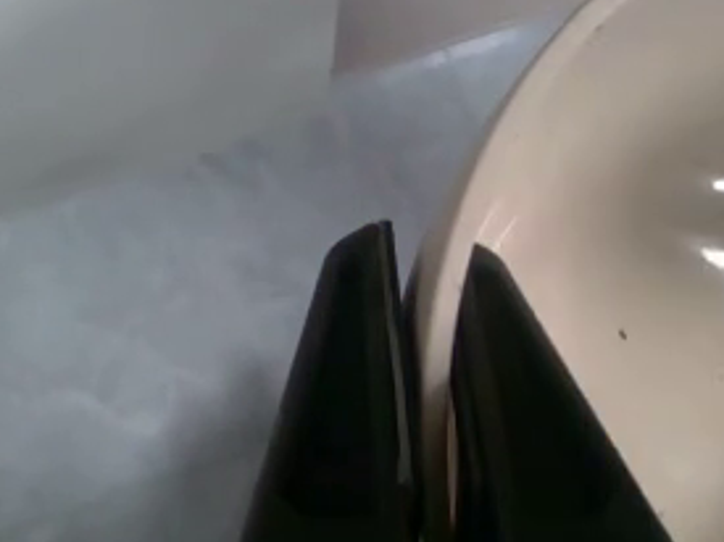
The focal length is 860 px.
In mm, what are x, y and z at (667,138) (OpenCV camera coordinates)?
(55, -24, 156)

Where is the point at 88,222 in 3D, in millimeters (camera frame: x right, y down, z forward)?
(-223, -39, 693)

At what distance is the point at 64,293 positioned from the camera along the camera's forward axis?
68.8cm

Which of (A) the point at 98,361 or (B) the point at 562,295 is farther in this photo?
(A) the point at 98,361

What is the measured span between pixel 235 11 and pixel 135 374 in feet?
1.303

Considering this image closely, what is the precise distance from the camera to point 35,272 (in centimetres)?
68.6

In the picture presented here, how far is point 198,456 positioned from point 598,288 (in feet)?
1.919

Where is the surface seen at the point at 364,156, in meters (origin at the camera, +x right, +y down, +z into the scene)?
(0.002, -0.095, 0.720)

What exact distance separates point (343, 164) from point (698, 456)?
0.574 meters

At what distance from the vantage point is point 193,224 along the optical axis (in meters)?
0.702

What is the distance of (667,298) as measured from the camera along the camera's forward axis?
165 millimetres

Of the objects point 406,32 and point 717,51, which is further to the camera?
point 406,32

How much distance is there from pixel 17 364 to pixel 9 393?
0.024 m

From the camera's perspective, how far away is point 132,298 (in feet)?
2.277

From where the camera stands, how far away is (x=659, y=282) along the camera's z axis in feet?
0.540

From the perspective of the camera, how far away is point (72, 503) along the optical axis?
26.99 inches

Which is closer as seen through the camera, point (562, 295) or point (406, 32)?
point (562, 295)

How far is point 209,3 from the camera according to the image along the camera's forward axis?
1.162 feet

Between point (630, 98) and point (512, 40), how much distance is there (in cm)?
62.5

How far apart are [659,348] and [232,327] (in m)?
0.564

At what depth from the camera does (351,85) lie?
0.727 meters
